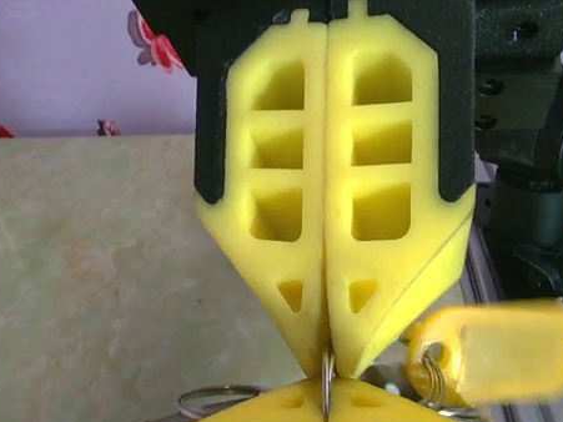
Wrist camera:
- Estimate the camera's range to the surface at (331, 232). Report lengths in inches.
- 3.4 inches
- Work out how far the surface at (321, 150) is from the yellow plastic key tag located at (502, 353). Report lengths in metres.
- 0.065 metres
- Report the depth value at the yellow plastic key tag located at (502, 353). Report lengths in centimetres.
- 10.9 centimetres
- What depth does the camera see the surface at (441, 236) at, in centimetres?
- 8.2 centimetres
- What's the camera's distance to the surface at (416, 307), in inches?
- 3.5 inches
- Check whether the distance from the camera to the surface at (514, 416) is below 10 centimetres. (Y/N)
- N
